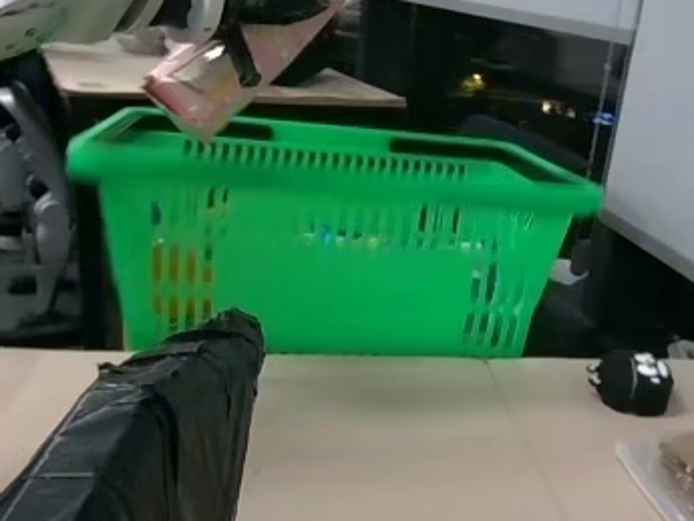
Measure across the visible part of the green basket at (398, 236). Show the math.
True size ≈ 33.7 cm
Edges: (105, 227), (561, 241)
Size in the image = √((561 - 105)² + (241 - 227)²) = 456 px
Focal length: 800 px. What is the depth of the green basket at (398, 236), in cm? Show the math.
Depth = focal length · true size / size in the image = 800 · 33.7 / 456 = 59.1 cm
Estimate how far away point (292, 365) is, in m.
0.601
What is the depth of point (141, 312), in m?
0.592
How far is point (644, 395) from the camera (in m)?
0.590
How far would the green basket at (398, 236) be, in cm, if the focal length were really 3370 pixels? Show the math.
Depth = focal length · true size / size in the image = 3370 · 33.7 / 456 = 249.1 cm
